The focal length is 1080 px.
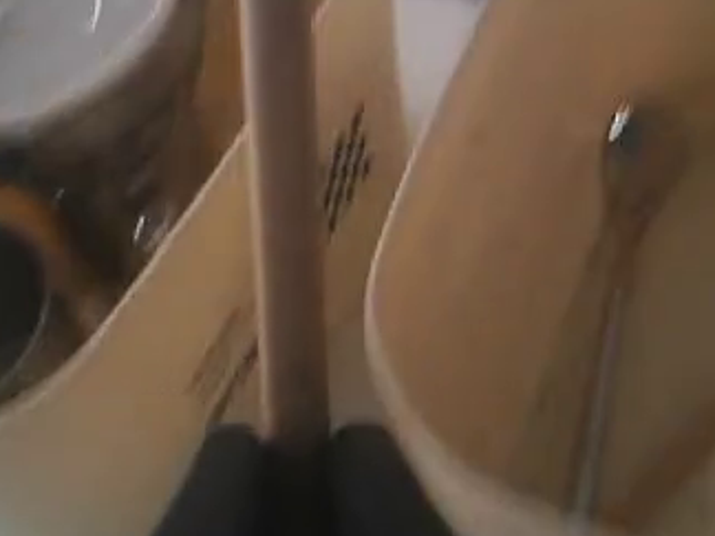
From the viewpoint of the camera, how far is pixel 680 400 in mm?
375

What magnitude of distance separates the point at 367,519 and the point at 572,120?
31.0cm

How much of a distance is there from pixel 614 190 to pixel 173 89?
0.172 metres

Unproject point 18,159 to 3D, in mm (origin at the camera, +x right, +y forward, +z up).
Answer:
(-107, 338, 34)

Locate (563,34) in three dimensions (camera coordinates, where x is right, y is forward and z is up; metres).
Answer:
(0.068, 0.365, 0.077)

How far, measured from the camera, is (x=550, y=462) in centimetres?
37.0

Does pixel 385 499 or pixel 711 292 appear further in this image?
pixel 711 292

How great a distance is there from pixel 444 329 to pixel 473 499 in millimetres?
89

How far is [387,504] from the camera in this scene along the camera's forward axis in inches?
3.89

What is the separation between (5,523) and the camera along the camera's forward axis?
0.990ft

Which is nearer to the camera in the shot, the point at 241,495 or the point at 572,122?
the point at 241,495

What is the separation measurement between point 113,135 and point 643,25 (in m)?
0.192

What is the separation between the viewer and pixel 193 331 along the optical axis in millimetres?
309

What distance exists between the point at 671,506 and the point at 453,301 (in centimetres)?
10.1

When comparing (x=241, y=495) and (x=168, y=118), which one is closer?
(x=241, y=495)

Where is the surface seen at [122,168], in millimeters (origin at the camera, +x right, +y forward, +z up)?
(-79, 360, 33)

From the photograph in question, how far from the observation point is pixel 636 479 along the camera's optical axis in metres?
0.362

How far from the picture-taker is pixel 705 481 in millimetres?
357

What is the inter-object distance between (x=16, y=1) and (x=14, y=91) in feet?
0.129

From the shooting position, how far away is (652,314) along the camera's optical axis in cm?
39.4

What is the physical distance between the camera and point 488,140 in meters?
0.327
